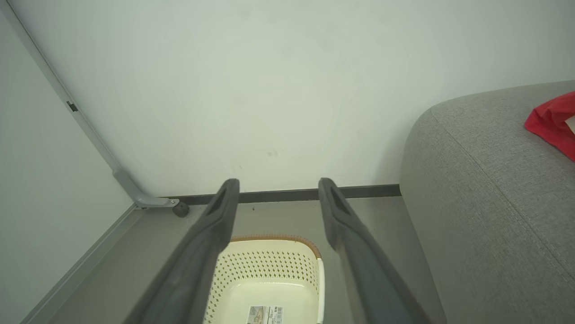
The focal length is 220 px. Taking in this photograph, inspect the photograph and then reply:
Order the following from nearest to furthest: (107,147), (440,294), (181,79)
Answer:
(440,294) → (181,79) → (107,147)

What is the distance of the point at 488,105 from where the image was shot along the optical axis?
1.194 feet

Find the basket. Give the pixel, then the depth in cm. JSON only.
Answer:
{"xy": [269, 265], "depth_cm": 55.6}

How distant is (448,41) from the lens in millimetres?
440

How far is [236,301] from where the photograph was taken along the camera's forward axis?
55.6 centimetres

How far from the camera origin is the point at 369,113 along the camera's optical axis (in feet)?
1.861

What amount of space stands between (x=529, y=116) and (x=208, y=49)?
640 millimetres

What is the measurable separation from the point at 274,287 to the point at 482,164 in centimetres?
50.0

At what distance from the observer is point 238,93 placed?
0.605 metres

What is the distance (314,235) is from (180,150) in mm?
542

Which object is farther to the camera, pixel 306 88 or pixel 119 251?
pixel 119 251

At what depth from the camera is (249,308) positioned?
20.94 inches

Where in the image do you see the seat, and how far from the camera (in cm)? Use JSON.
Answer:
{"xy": [484, 180], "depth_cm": 27.3}

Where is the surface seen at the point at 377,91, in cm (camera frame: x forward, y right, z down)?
(53.0, 21.7, -21.4)

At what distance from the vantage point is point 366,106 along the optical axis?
55.7 cm

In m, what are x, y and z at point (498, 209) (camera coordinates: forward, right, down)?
(0.243, 0.242, 0.034)

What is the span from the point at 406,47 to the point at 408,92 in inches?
3.87

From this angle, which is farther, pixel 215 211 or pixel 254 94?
pixel 254 94

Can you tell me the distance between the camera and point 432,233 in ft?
1.243

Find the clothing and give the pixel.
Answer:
(550, 119)
